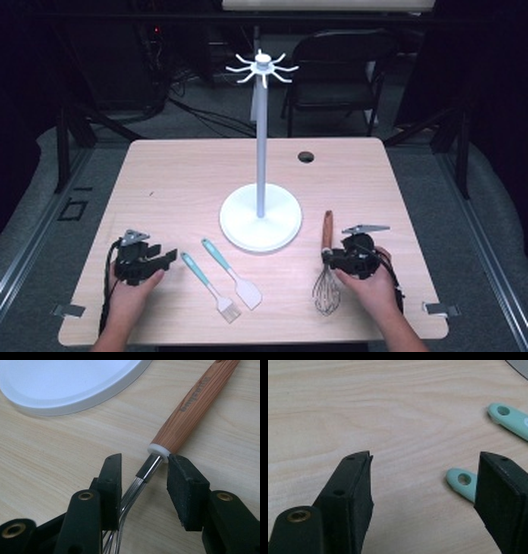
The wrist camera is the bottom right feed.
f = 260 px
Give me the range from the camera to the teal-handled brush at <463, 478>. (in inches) About 5.5 inches.
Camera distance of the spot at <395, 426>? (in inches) About 6.1 inches.
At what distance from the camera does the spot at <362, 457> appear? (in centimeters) About 10.0 centimeters.
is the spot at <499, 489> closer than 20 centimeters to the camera Yes.
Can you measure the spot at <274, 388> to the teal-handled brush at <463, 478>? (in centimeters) About 11.9 centimeters.
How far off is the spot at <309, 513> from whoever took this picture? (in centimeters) About 7.2 centimeters.
